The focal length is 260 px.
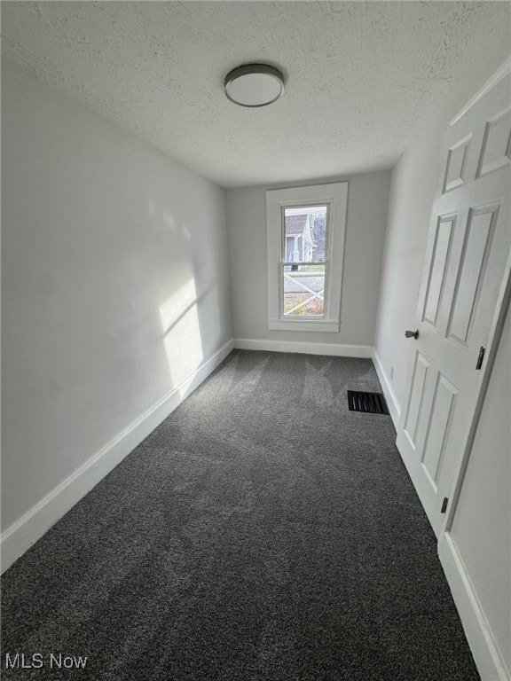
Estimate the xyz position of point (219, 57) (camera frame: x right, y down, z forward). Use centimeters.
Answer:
(-16, -126, 117)

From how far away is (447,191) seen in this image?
4.55ft

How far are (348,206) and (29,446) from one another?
142 inches

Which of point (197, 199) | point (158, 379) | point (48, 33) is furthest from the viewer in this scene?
point (197, 199)

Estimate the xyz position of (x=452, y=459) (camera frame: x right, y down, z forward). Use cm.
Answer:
(91, 55, 121)

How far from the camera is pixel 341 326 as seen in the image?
3629mm

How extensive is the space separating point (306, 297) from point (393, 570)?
120 inches

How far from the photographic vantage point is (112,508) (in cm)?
158

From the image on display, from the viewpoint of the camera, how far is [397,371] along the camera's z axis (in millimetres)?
2346

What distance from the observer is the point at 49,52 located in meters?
1.14

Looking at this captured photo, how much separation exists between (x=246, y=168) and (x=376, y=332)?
245 centimetres

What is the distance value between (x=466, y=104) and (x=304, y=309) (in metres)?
2.66

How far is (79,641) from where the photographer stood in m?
1.02

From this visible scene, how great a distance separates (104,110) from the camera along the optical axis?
62.3 inches

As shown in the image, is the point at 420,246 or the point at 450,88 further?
the point at 420,246

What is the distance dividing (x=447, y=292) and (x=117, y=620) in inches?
82.7

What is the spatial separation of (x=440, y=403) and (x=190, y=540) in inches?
59.3

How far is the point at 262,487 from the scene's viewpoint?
5.56 ft

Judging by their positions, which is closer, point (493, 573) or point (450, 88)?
point (493, 573)

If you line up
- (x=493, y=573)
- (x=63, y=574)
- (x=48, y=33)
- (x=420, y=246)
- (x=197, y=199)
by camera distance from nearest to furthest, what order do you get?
(x=493, y=573) < (x=48, y=33) < (x=63, y=574) < (x=420, y=246) < (x=197, y=199)

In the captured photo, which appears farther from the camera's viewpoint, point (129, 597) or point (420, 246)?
point (420, 246)

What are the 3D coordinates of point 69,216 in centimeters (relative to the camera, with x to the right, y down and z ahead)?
(-105, -70, 149)

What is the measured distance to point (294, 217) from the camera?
3.44 m
